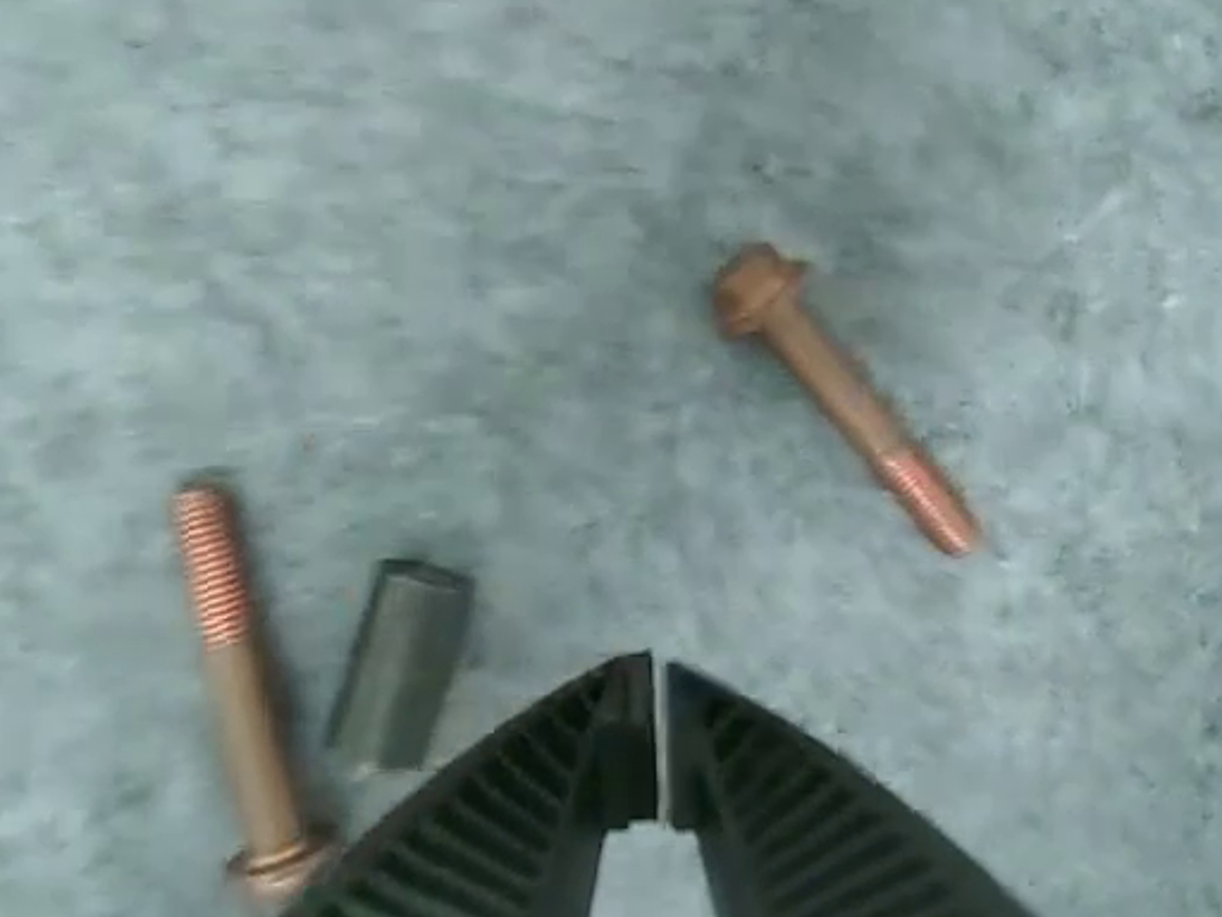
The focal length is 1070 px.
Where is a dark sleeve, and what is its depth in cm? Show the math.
Pixel: (406, 660)
Edge pixels: (370, 769), (432, 565)
Apparent size = sqrt((432 - 370)^2 + (769 - 565)^2) = 213 px
Actual size: about 3.6 cm
Depth = focal length * actual size / apparent size = 1070 * 3.6 / 213 = 18.1 cm
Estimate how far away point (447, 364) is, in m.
0.20
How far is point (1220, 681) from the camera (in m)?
0.25
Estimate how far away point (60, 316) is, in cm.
18.0
